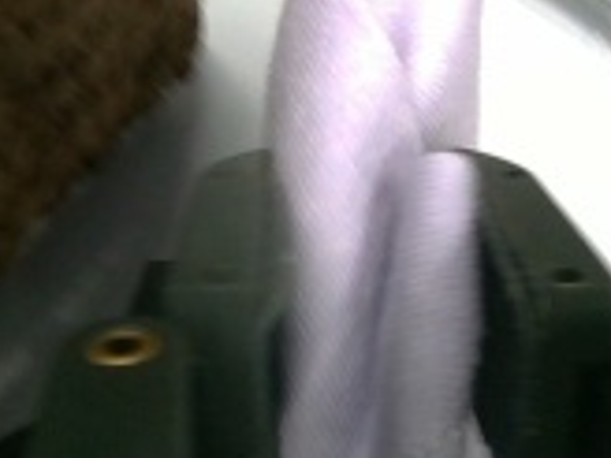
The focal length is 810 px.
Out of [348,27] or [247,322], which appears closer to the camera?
[247,322]

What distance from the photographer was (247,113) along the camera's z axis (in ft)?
0.492

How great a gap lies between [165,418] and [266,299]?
1.7 cm

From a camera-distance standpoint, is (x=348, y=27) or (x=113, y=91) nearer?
(x=348, y=27)

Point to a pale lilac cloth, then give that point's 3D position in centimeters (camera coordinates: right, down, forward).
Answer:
(370, 262), at (0.7, 0.4, 9.3)

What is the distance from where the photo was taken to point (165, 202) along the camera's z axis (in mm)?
143

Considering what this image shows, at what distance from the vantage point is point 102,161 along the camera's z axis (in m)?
0.140

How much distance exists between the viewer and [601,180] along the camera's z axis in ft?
0.502

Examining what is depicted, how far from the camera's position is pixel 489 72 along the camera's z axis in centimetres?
15.8

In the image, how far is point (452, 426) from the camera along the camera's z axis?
89 millimetres

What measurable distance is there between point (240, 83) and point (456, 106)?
5.6 centimetres

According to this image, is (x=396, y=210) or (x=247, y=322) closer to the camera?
(x=247, y=322)

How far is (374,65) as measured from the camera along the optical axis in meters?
0.095

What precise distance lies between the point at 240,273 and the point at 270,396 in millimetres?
12

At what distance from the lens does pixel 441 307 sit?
0.089 m

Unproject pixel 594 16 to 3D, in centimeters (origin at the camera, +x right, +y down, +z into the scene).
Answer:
(5.9, -4.3, 16.4)

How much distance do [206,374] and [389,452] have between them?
0.089 ft

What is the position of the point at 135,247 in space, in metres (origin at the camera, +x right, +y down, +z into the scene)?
(-0.029, 0.003, 0.140)
